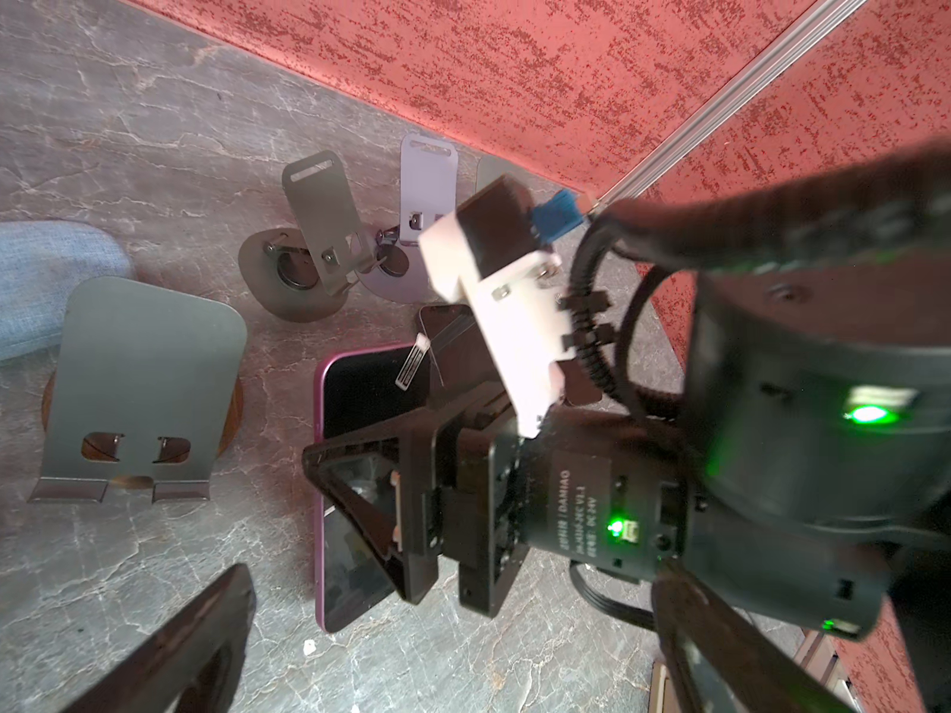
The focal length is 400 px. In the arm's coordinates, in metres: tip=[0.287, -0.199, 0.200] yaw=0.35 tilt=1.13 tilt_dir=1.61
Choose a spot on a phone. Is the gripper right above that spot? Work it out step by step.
Phone: pixel (360, 397)
Where the gripper would land: (265, 614)
Gap right in the picture ≈ 0.001 m
Gap up in the picture ≈ 0.083 m
Picture right, in the arm's axes = (cos(yaw), sin(yaw)) = (cos(0.35), sin(0.35)) = (0.939, 0.343)
Picture up, in the arm's axes = (-sin(yaw), cos(yaw)) = (-0.343, 0.939)
Move = gap right × picture right + gap up × picture up = 0.001 × (0.939, 0.343) + 0.083 × (-0.343, 0.939) = (-0.028, 0.078) m
Target = tip + move = (0.287, -0.199) + (-0.028, 0.078) = (0.259, -0.121) m
Distance to move = √((-0.028)² + 0.078²) = 0.083 m
Lined up (within 0.02 m)? 0.083 ≥ 0.02, so no
